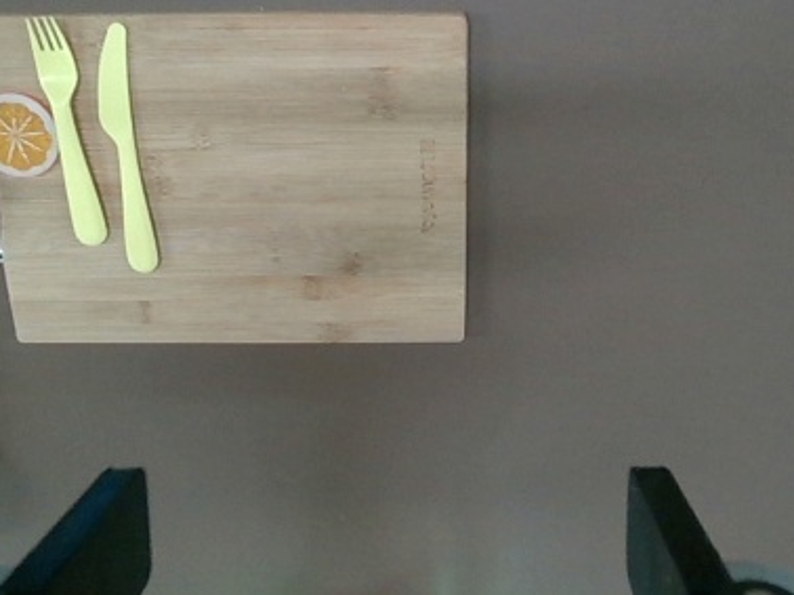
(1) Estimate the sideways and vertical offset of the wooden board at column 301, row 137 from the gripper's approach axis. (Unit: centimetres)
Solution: It's 8.5 cm to the left and 5.5 cm up in the gripper's frame.
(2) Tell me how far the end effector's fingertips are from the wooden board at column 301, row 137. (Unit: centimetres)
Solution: Looks like 40.7 cm.
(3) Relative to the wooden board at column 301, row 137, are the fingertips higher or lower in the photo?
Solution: The fingertips are lower in the photo.
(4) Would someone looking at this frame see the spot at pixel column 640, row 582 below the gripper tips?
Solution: Yes.
